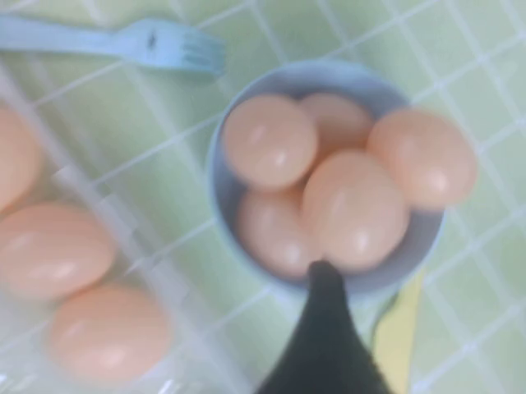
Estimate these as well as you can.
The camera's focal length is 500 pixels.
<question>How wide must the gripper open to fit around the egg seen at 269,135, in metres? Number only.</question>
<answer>0.042</answer>
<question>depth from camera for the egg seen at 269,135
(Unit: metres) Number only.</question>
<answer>0.208</answer>
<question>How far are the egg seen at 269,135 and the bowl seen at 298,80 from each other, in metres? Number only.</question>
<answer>0.052</answer>
